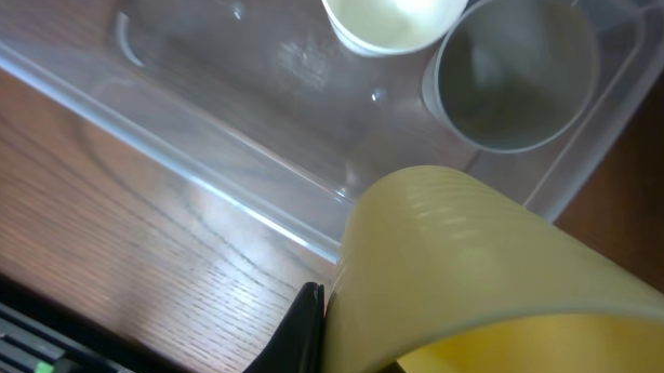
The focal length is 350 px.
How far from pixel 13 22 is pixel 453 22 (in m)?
0.32

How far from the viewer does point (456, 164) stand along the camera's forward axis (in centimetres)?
26.3

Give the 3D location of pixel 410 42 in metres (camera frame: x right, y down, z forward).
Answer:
(0.038, -0.070, 0.171)

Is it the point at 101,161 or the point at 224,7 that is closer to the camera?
the point at 224,7

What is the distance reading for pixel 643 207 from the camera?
263 millimetres

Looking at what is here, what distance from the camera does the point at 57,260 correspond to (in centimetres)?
29.7

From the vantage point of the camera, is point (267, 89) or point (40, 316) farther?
point (40, 316)

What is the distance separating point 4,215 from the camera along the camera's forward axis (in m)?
0.29

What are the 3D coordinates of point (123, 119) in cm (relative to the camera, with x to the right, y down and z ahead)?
(-16.3, -5.2, 26.9)

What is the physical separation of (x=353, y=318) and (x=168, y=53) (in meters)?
0.26

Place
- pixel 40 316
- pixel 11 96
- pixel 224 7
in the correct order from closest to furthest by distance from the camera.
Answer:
pixel 224 7 → pixel 11 96 → pixel 40 316

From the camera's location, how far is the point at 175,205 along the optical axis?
0.922 ft

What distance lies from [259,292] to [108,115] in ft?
0.61

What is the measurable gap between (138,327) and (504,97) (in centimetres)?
35.4

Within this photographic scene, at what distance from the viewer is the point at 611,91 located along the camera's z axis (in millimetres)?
248

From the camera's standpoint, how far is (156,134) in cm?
27.0

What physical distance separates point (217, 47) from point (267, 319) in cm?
22.2

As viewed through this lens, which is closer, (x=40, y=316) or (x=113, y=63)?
(x=113, y=63)

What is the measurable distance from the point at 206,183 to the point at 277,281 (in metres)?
0.10

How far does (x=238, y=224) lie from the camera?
282 millimetres

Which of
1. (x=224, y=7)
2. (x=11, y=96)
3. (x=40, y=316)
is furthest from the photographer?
(x=40, y=316)

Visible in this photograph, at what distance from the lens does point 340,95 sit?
257 millimetres

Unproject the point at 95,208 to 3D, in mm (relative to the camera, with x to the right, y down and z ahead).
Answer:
(-196, 18, 285)
